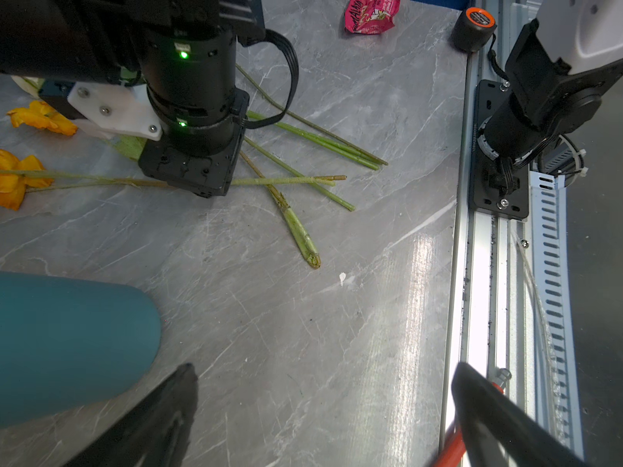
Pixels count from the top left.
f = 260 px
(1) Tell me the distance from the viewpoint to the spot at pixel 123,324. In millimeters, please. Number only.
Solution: 229
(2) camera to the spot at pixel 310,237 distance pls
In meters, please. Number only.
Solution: 0.311
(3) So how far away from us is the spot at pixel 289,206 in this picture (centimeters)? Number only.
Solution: 30.4
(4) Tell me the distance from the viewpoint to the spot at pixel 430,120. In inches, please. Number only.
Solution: 14.2
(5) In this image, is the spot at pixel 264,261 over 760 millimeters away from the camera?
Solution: No
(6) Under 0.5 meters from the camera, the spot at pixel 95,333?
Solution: Yes
